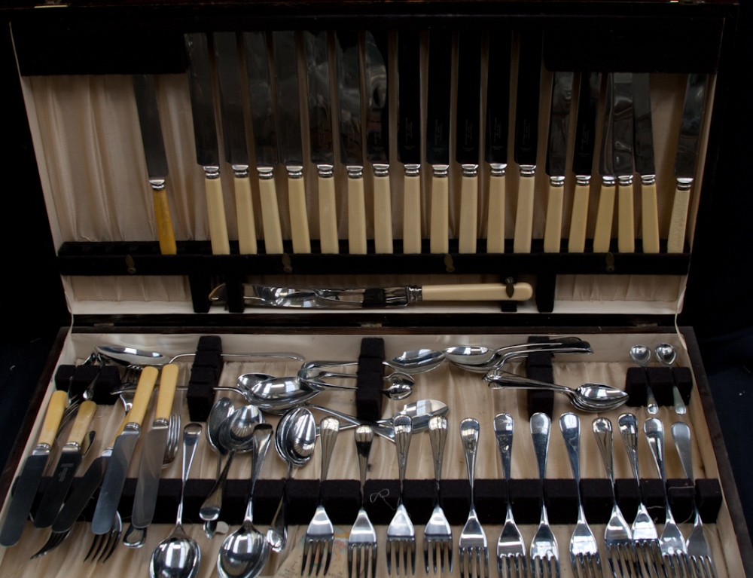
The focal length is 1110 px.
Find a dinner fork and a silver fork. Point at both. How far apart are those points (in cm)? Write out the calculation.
Dinner fork: pixel (320, 518), depth ~ 107.3 cm
Silver fork: pixel (401, 516), depth ~ 107.1 cm
Gap in the image plane ~ 7.9 cm
Depth gap = 107.3 - 107.1 = 0.2 cm
Straight-line distance = sqrt(gap in the image plane**2 + depth gap**2) = sqrt(7.9**2 + 0.2**2) = 7.9 cm
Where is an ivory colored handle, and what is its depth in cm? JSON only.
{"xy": [476, 292], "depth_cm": 123.6}
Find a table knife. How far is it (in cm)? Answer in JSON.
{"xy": [351, 134], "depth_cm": 116.0}
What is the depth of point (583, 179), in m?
1.174
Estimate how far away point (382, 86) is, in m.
1.138
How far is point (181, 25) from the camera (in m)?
1.108
